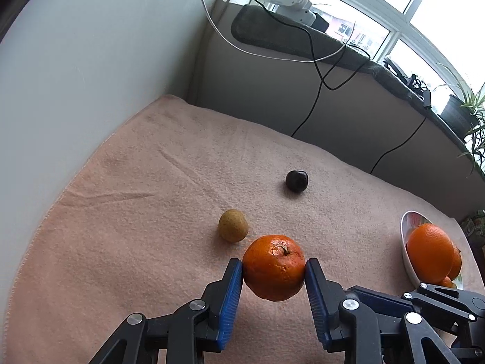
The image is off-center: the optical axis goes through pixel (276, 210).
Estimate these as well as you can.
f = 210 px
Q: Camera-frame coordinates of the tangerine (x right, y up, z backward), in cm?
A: (0.0, -3.1, -11.3)
